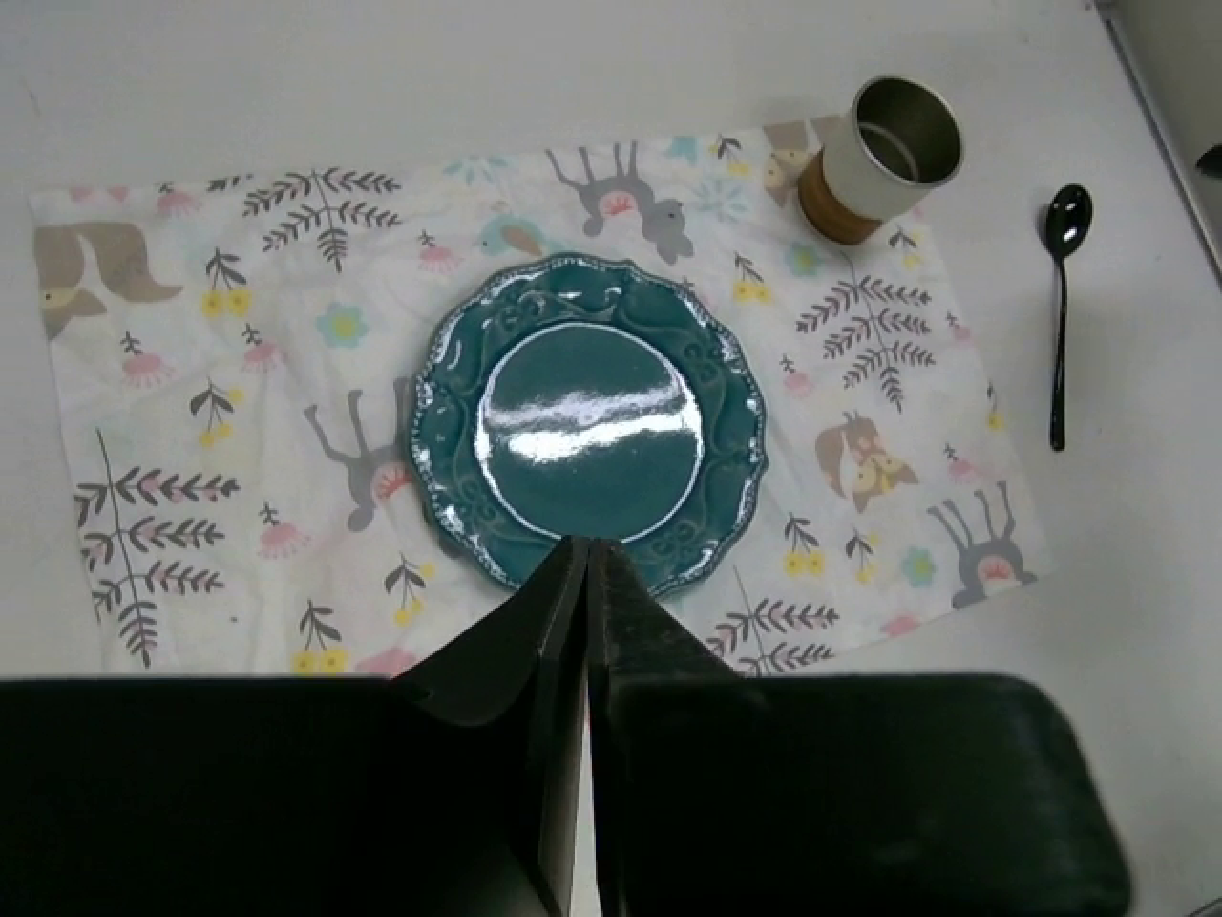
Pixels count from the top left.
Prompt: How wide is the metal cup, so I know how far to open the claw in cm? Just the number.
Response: 6.7

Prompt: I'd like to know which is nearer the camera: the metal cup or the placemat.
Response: placemat

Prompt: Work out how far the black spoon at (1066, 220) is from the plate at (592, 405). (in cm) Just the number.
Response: 40.4

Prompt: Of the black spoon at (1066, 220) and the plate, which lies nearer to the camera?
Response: plate

